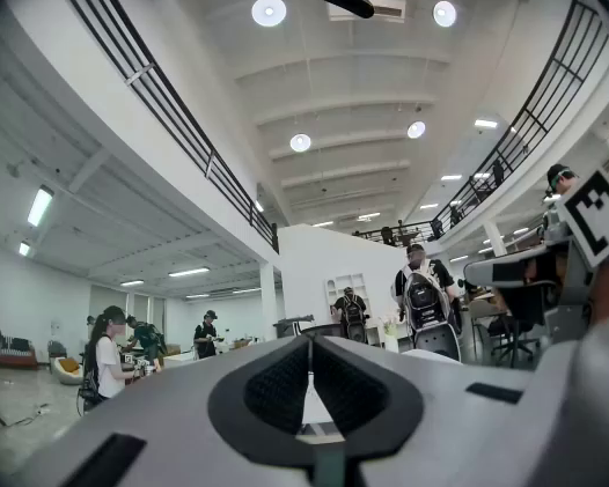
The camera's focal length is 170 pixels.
Camera-to-pixel <331, 177> range? Use feet. Leave out the unit. 23.5
Pixel <381, 126> is how far from the camera? Use feet. Leave out the unit. 17.2
Which one is less deep in the scene, pixel <321, 134> or pixel <175, 142>? pixel <175, 142>
How far does the camera sit from pixel <401, 126>? Use feet. Leave out the unit. 17.1
Find the depth of pixel <224, 201>. Use feet. Leave out the unit. 8.2
How far is it from pixel <401, 126> over to pixel <381, 126>? Use feet. Leave out the unit. 2.6
How far away does pixel <286, 86> sit from the point where this was shot? Use feet. Leave out the unit. 12.3
Measure how far pixel <286, 86> and pixel <321, 134> are from each other. Use feet. Leave out the unit. 6.7
